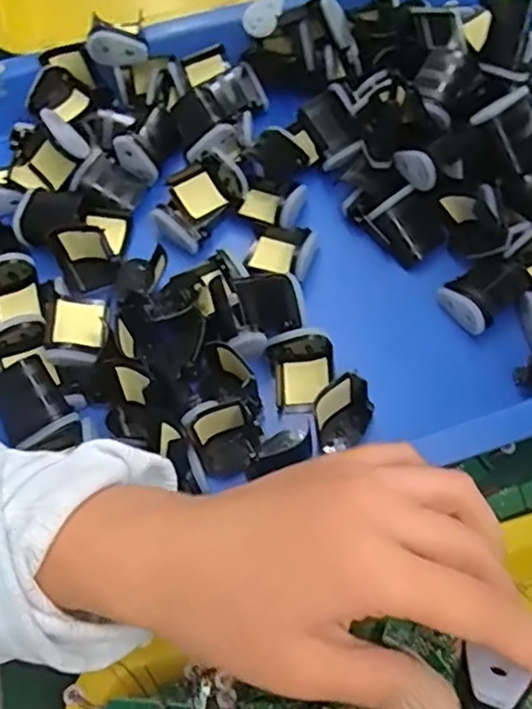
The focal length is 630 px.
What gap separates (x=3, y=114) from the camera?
1.435ft

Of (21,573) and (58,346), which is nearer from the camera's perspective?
(21,573)

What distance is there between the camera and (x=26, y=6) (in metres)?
0.537

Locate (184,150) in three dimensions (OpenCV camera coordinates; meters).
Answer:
(-0.052, -0.131, 0.414)

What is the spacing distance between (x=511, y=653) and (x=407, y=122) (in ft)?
1.026

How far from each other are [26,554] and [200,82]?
0.340 m

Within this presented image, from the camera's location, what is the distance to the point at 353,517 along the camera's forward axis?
0.608ft

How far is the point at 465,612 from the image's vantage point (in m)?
0.176

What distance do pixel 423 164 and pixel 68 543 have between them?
0.899ft

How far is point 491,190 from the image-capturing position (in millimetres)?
380

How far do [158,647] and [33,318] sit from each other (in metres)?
0.183

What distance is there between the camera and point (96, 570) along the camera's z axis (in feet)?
0.675

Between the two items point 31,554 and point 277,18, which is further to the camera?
point 277,18

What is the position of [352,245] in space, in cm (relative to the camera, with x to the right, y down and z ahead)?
(5.4, -6.8, 39.3)

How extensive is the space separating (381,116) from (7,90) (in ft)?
0.806

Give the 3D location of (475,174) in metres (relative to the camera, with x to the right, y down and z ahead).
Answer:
(0.126, -0.108, 0.376)

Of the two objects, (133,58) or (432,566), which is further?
(133,58)

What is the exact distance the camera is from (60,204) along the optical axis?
0.396 meters

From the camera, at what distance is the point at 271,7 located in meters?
0.427

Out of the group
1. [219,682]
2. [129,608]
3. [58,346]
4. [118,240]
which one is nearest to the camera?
[129,608]

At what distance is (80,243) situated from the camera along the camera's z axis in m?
0.371

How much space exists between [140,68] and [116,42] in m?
0.026

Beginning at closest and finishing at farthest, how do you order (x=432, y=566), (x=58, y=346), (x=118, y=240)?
(x=432, y=566)
(x=58, y=346)
(x=118, y=240)
